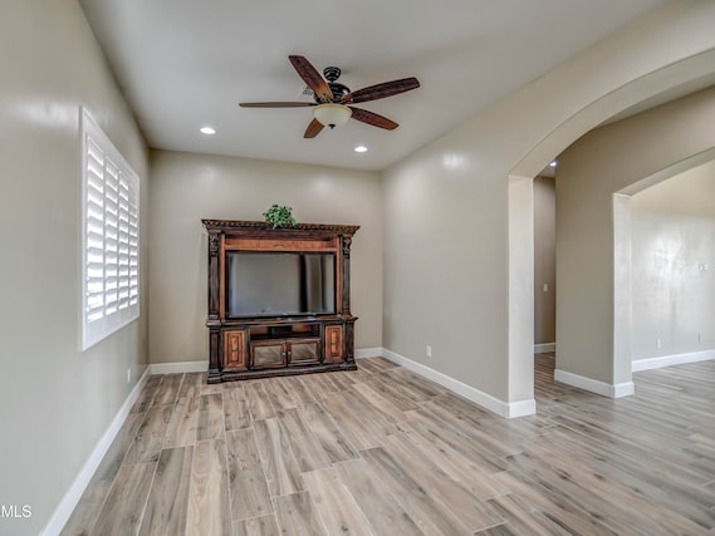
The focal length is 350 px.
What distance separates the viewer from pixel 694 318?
210 inches

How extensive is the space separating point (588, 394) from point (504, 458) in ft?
6.69

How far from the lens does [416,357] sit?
15.5 ft

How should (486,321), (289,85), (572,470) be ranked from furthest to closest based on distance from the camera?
(486,321) → (289,85) → (572,470)

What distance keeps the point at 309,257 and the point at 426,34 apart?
3.15 m

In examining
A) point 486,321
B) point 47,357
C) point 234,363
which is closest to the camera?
point 47,357

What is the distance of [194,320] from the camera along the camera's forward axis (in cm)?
469

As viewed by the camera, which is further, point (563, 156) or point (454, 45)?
point (563, 156)

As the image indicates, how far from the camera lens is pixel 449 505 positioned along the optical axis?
2.07m

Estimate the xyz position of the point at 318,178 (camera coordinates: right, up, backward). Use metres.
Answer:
(-0.60, 1.35, -5.35)

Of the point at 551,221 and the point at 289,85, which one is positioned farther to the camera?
the point at 551,221

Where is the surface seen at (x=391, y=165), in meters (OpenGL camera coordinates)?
(0.50, 1.55, -5.37)

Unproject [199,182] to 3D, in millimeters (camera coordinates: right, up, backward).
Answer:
(-2165, 1164, -4732)

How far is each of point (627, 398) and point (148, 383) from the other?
536cm

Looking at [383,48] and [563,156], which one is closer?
[383,48]

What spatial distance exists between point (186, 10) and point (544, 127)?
272 cm

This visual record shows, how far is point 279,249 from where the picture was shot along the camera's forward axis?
480 centimetres

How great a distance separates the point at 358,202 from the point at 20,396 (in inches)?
185

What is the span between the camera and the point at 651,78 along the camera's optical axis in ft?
7.50

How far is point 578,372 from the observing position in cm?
426

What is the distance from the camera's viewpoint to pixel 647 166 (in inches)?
146

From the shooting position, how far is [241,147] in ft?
14.7

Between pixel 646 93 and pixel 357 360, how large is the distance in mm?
4351
